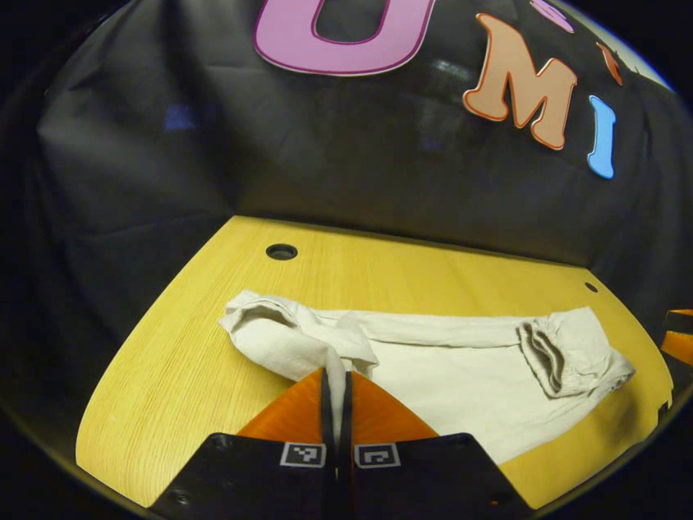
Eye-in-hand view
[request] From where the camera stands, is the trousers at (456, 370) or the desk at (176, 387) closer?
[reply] the desk
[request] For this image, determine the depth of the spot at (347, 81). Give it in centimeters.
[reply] 33.2 centimeters
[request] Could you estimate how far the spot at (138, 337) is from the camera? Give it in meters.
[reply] 0.223 meters
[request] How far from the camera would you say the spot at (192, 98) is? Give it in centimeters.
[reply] 31.5 centimeters
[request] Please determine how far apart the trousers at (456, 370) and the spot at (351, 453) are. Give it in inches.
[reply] 9.4 inches
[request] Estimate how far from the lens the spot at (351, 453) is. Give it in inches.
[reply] 2.6 inches
